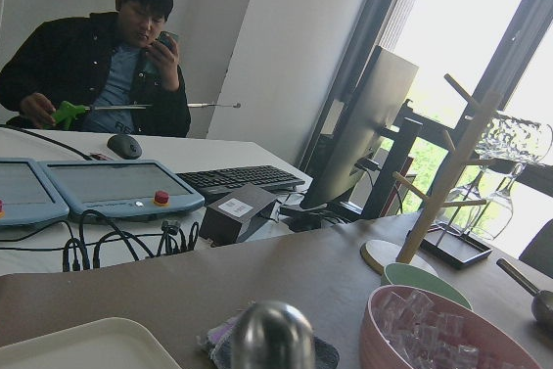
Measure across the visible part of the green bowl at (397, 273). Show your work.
Physical size ≈ 12.3 cm
Edges: (384, 271), (460, 292)
Apparent size = √((460 − 384)² + (292 − 271)²) = 79 px
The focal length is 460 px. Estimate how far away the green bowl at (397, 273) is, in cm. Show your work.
Depth = focal length × physical size / apparent size = 460 × 12.3 / 79 = 71.6 cm
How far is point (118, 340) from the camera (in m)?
0.445
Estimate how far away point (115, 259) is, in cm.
73.0
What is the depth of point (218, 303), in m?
0.558
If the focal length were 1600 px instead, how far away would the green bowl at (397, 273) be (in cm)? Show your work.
Depth = focal length × physical size / apparent size = 1600 × 12.3 / 79 = 249.1 cm
